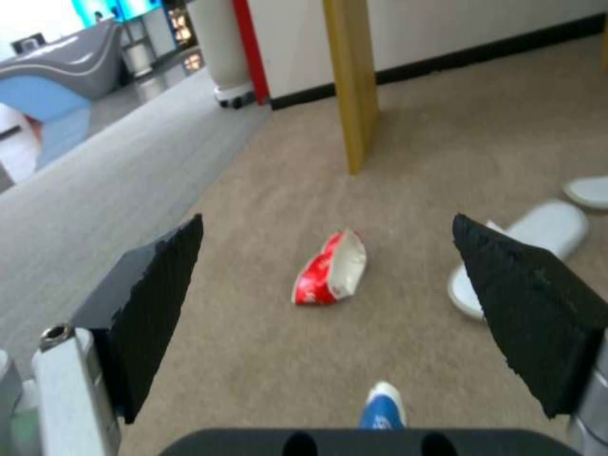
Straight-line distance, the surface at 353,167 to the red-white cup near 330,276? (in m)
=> about 0.419 m
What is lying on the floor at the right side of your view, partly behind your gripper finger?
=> It is a white slipper-like shoe, with part of another one near it.
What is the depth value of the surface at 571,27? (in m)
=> about 1.161 m
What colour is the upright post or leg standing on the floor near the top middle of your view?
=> It is a yellowish-brown wood colour.
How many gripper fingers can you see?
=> Two fingers.
